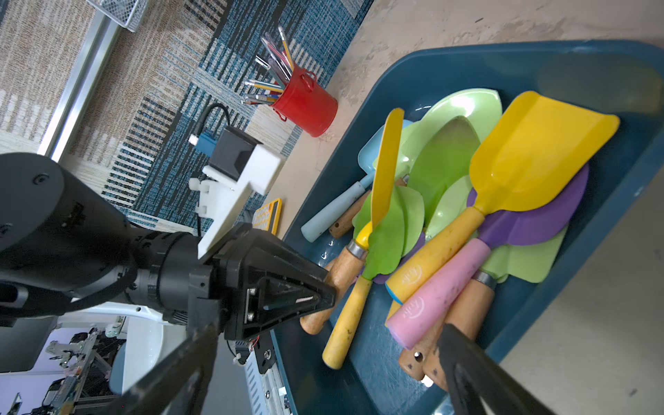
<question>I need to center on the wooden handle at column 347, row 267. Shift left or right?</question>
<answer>Right</answer>
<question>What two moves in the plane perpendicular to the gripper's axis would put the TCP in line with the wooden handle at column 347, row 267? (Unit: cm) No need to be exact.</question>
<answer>2 centimetres to the right; 5 centimetres down</answer>
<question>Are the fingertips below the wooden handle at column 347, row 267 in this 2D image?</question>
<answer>Yes</answer>
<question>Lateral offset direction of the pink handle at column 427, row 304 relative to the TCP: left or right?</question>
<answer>Right</answer>
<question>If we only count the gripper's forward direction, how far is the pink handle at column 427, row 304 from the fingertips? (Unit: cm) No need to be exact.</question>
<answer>7 centimetres</answer>
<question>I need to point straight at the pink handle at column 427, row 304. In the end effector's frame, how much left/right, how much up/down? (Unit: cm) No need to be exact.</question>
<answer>8 centimetres to the right; 6 centimetres down</answer>
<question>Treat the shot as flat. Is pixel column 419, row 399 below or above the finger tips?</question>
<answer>Below</answer>
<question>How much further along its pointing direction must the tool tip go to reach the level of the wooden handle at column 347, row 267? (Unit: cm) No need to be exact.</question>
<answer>10 centimetres</answer>
